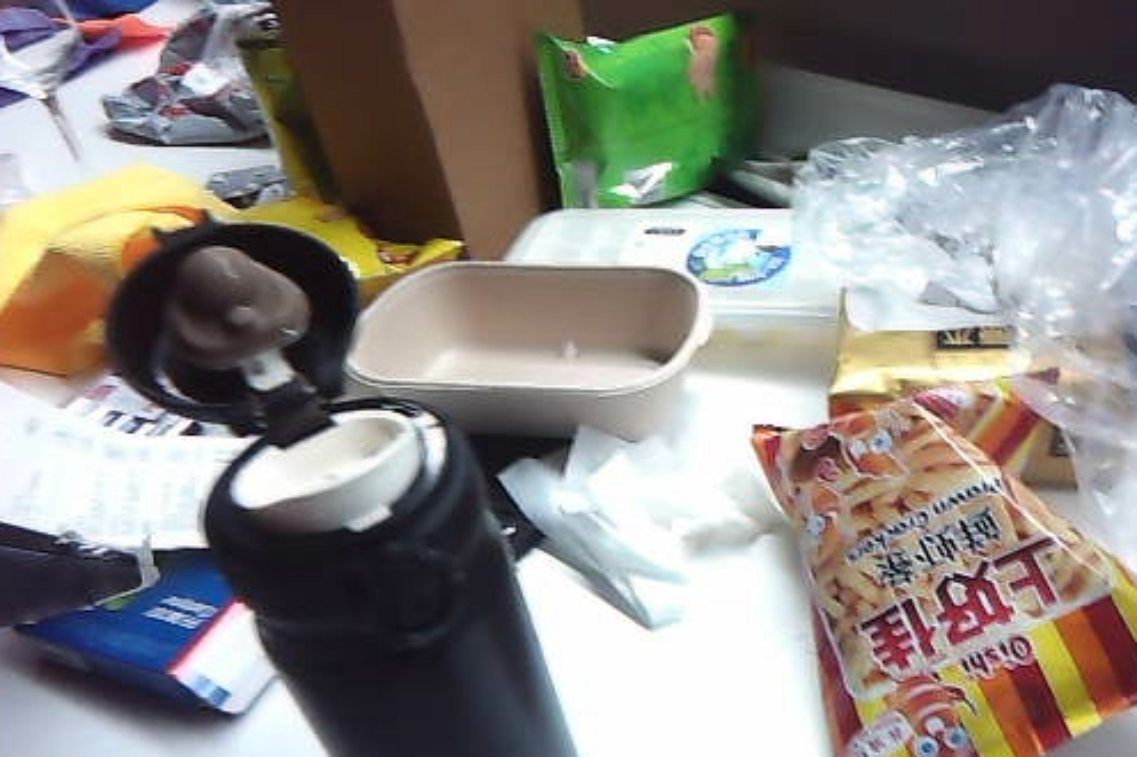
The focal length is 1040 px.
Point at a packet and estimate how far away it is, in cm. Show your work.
Location: (979, 636)
Edges: (955, 389), (1043, 752)
Apparent size = sqrt((1043 - 955)^2 + (752 - 389)^2) = 374 px
Real size: about 14.4 cm
Distance from the camera = focal length * real size / apparent size = 1040 * 14.4 / 374 = 40.0 cm
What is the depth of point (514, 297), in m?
0.598
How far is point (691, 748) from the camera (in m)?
0.411
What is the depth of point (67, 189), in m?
0.685
